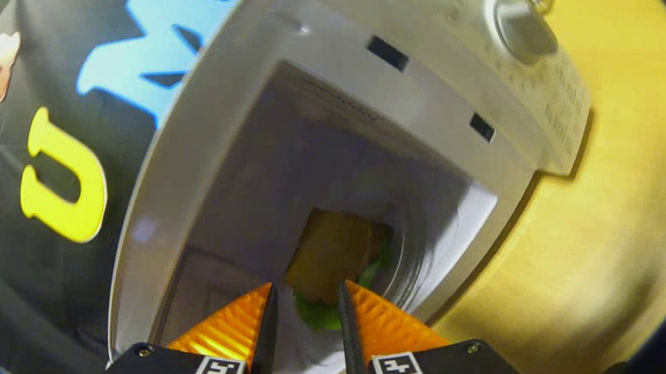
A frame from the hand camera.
deeper of point column 175, row 240 and point column 145, row 61 = point column 145, row 61
point column 133, row 4 distance from viewpoint (cm) = 35.7
point column 302, row 39 / point column 133, row 4 distance (cm) = 62.5
distance from camera to point column 470, row 294 (cm) = 21.1
farther target (point column 517, row 277, point column 289, row 15) = point column 517, row 277
